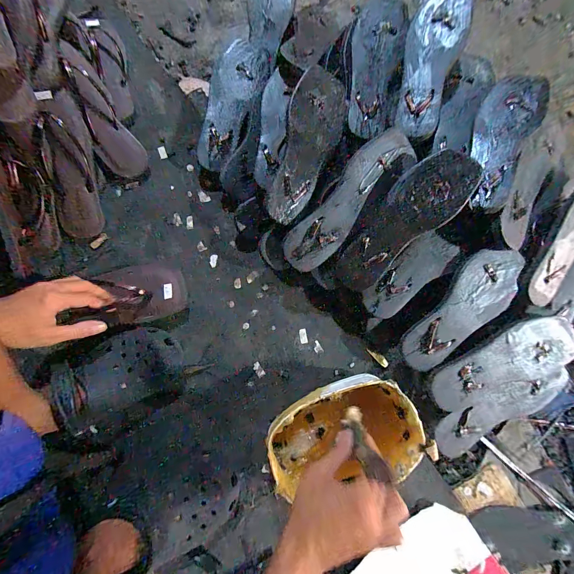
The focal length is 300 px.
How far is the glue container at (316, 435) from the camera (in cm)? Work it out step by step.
Edges: (266, 449), (421, 420)
Real span ≈ 22.5 cm
Span in pixels = √((421 − 266)² + (449 − 420)²) = 158 px
Distance = focal length × real span / span in pixels = 300 × 22.5 / 158 = 42.7 cm
